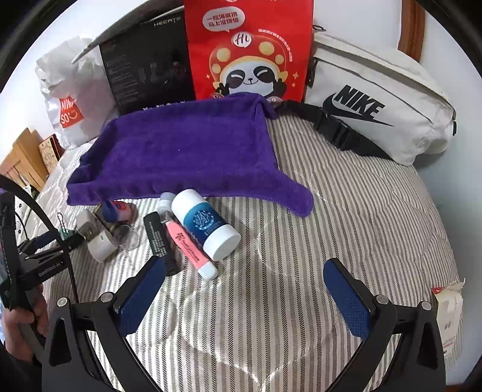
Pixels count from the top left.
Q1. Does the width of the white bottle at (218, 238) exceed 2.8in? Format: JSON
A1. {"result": false}

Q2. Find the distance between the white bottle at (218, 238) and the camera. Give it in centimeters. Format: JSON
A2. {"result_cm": 15.8}

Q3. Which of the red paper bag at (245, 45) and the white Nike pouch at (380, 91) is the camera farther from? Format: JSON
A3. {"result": "red paper bag"}

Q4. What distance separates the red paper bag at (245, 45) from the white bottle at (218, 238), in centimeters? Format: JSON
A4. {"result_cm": 32.8}

